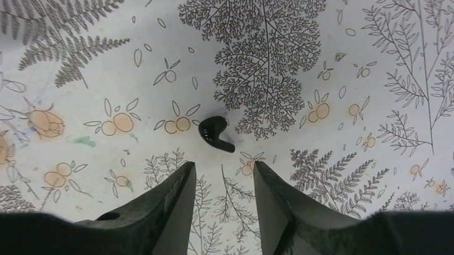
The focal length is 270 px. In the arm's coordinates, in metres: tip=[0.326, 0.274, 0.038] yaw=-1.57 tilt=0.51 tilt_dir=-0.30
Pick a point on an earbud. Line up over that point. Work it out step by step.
Earbud: pixel (212, 125)
Where the gripper would land: (217, 144)
Offset right in the image ≈ -0.003 m
Offset up in the image ≈ 0.014 m
Image right, in the arm's axes = (cos(yaw), sin(yaw)) = (cos(-1.57), sin(-1.57)) = (0.001, -1.000)
Image up, in the arm's axes = (-sin(yaw), cos(yaw)) = (1.000, 0.001)
Move = offset right × image right + offset up × image up = -0.003 × (0.001, -1.000) + 0.014 × (1.000, 0.001) = (0.014, 0.003) m
New position = tip + move = (0.326, 0.274) + (0.014, 0.003) = (0.340, 0.277) m
Distance to move = √(0.014² + 0.003²) = 0.014 m
Lined up already (within 0.02 m)? 0.014 < 0.02, so yes
